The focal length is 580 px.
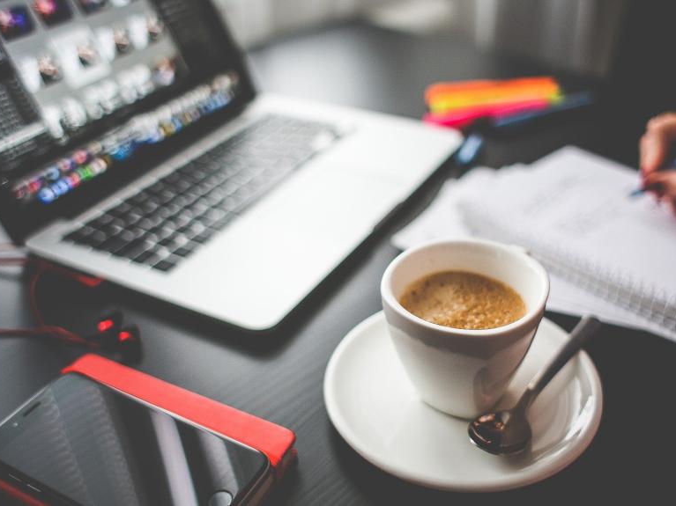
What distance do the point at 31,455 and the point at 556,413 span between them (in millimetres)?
381

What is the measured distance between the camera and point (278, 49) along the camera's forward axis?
3.95ft

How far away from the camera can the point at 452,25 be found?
1.63 m

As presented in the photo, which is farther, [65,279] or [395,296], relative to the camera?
[65,279]

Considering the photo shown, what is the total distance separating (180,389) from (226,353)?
0.20 feet

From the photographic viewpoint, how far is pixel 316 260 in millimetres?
616

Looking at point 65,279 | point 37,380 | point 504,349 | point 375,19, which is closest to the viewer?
point 504,349

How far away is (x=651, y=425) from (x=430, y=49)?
0.88m

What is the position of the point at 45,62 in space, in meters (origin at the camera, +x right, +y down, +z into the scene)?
(-0.34, -0.22, 0.69)

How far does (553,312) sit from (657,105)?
0.56 meters

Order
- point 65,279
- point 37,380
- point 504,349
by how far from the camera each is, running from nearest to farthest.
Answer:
point 504,349
point 37,380
point 65,279

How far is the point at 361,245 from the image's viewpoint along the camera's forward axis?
2.13 ft

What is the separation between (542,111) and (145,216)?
60 centimetres

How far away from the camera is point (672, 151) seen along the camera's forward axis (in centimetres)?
70

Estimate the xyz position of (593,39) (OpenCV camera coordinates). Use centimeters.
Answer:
(70, -59, 156)

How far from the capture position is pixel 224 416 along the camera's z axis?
45 centimetres

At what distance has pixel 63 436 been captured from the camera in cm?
43

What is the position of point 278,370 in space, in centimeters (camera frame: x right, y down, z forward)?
(-5, 10, 51)

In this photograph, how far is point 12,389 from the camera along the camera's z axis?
518 mm

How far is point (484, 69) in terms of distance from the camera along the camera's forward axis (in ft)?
3.37

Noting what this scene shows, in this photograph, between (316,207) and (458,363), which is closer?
(458,363)

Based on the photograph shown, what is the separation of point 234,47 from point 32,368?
21.5 inches

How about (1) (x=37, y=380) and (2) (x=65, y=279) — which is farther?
(2) (x=65, y=279)
